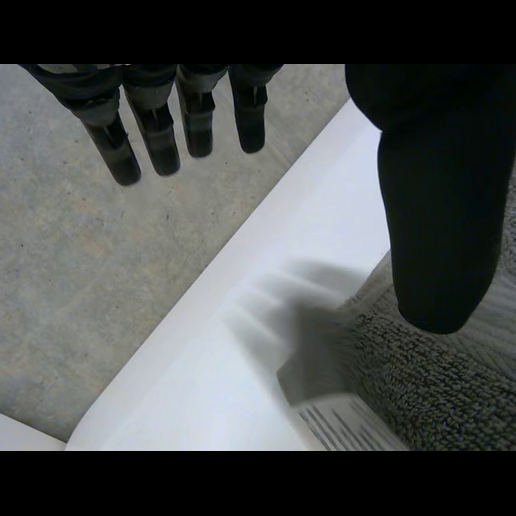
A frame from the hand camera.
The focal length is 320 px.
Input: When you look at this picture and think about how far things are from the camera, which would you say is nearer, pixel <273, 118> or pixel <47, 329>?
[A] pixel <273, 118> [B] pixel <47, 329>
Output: [B] pixel <47, 329>
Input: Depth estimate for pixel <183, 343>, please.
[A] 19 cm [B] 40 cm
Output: [B] 40 cm
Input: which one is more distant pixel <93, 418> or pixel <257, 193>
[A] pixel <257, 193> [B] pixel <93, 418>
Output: [A] pixel <257, 193>
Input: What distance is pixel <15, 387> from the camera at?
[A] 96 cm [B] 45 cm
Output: [B] 45 cm
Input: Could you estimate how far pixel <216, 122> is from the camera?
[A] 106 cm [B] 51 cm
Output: [B] 51 cm
